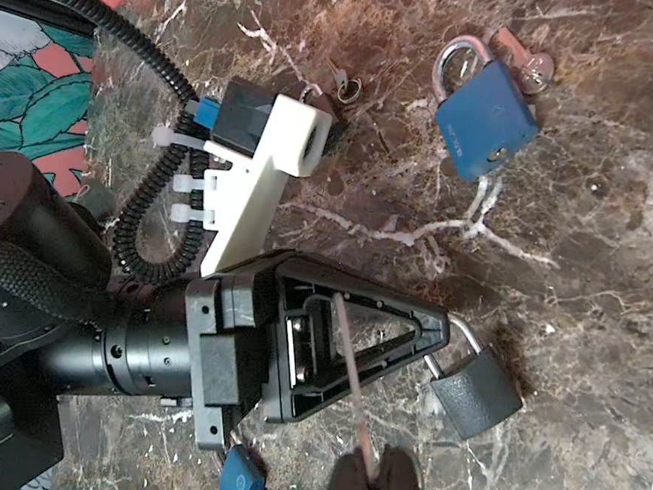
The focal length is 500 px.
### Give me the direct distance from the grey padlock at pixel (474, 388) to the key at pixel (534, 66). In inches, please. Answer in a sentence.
The straight-line distance between the grey padlock at pixel (474, 388) and the key at pixel (534, 66) is 5.6 inches.

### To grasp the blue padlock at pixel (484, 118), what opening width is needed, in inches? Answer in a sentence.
Edge to edge, the blue padlock at pixel (484, 118) spans 1.7 inches.

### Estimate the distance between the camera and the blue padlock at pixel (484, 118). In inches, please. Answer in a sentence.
The distance from the camera to the blue padlock at pixel (484, 118) is 9.6 inches.

